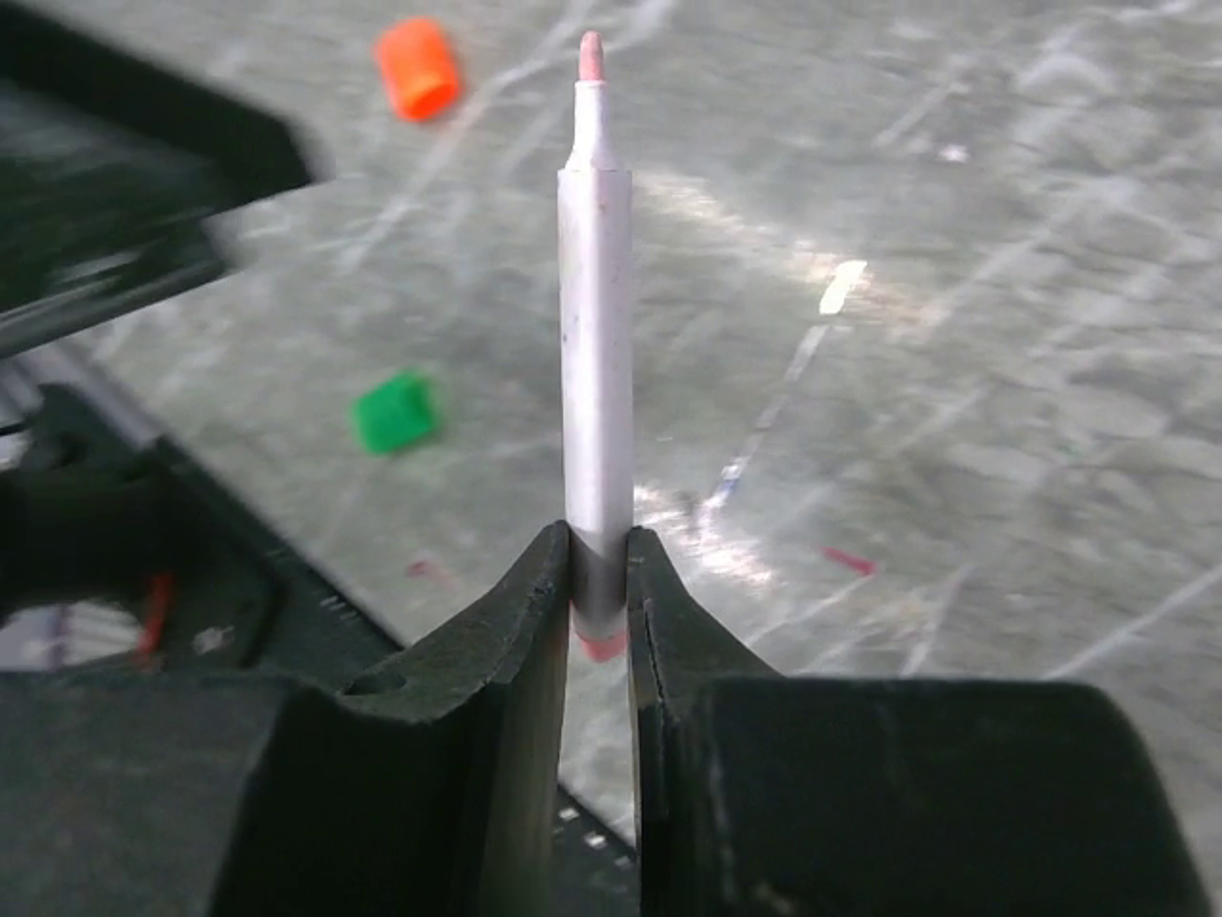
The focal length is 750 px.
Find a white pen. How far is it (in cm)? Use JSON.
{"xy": [592, 186], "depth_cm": 12.1}
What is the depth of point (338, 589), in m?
0.33
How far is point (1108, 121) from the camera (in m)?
0.21
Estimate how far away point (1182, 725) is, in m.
0.20
